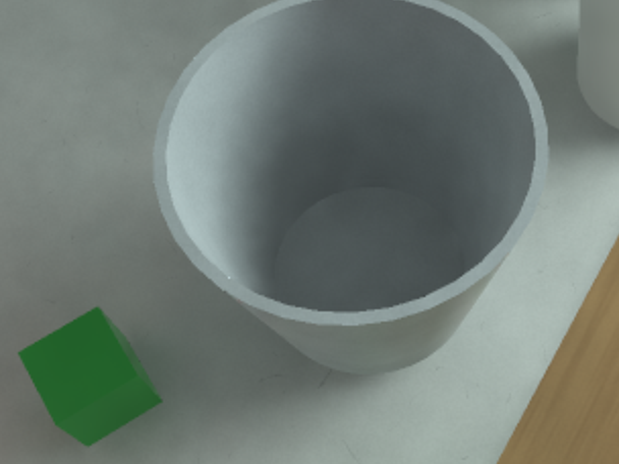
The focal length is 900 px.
If I'm looking through this camera, how far away is the block at pixel x=90, y=377? Report lengths in mm. A rough figure will do. Don't use digits.
Two hundred forty-eight millimetres

What's the distance between the spot at x=532, y=261 and the block at pixel x=90, y=377? Report lengths in mm. A rough figure will do. Don't use digits.
One hundred thirty-four millimetres

Find the real distance, not the image one, between the spot at x=422, y=224 and the spot at x=261, y=147. Report lengths in mm. A rough figure will do. Don't use digits.
Fifty-seven millimetres

The spot at x=341, y=432 is less than 200 millimetres from camera, true?
No

